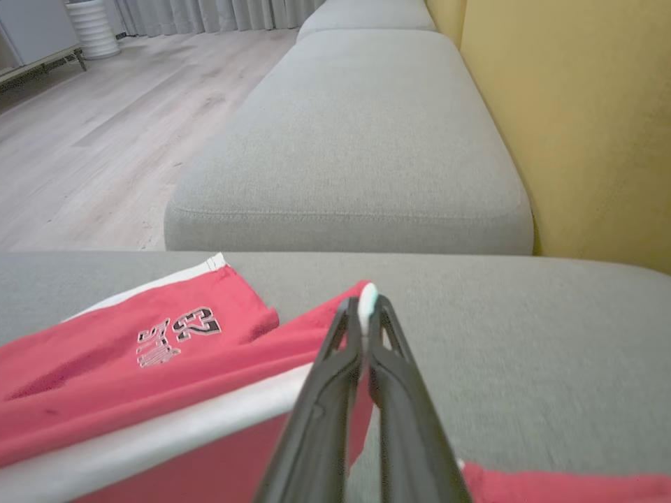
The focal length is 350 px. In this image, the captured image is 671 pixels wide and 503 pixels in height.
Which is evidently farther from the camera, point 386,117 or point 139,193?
point 139,193

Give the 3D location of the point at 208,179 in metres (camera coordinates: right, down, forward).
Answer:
(-0.188, -0.107, 0.535)

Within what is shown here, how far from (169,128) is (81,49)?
64.13 inches

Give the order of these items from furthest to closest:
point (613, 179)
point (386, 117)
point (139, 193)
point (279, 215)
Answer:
point (139, 193) > point (386, 117) > point (279, 215) > point (613, 179)

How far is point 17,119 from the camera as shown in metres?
1.88

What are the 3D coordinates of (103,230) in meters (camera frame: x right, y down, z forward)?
(-0.685, -0.059, 1.065)

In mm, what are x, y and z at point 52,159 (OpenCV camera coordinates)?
(-1137, -368, 1462)

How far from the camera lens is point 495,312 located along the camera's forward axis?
11.09 inches

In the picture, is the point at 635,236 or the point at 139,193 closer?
the point at 635,236

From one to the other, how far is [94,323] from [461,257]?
1.138 feet

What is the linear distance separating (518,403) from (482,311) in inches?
3.32

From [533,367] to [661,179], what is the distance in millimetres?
275

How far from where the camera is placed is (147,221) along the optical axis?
1.08 meters

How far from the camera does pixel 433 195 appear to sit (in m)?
0.47

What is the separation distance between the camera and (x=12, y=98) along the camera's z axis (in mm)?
2171

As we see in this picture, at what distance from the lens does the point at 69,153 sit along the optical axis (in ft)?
4.90

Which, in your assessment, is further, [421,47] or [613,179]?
[421,47]

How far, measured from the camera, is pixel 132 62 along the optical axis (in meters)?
2.56

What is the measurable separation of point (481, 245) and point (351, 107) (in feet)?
1.18

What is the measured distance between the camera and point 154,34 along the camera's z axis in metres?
3.30

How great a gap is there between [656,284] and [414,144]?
1.197 feet

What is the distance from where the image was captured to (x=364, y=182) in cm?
49.1

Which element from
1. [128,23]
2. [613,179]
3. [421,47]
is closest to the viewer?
[613,179]
